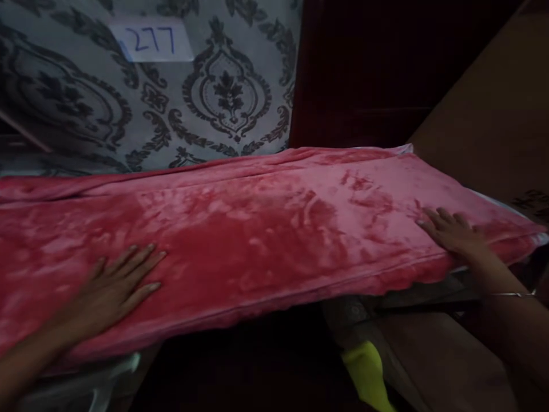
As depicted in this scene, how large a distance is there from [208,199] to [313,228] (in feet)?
0.842

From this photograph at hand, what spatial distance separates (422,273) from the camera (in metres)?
0.347

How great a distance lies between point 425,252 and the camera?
1.177 feet

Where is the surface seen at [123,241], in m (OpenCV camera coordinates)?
(-0.293, 0.090, 0.360)

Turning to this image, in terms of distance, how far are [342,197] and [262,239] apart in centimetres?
24.4

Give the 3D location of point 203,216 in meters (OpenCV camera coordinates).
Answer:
(-0.154, 0.029, 0.398)

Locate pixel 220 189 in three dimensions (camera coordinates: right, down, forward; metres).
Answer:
(-0.137, -0.056, 0.467)

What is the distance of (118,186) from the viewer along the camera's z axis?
475 millimetres

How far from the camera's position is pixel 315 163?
0.587m

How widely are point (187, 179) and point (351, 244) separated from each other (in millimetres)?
456

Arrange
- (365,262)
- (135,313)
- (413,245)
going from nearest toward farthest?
1. (135,313)
2. (365,262)
3. (413,245)

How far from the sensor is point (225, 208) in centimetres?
41.4

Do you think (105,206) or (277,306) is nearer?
(277,306)

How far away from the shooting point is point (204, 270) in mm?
314

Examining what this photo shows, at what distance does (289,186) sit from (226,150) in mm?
299

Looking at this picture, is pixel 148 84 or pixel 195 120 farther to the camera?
pixel 195 120

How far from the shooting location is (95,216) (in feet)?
1.313

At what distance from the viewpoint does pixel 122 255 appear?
0.339 m

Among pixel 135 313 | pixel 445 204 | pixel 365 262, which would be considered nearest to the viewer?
pixel 135 313

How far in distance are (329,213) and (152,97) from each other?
54.8 cm

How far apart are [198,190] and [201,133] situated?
0.242 m

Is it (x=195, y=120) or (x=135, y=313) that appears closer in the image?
(x=135, y=313)

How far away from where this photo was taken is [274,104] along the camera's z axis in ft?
1.705
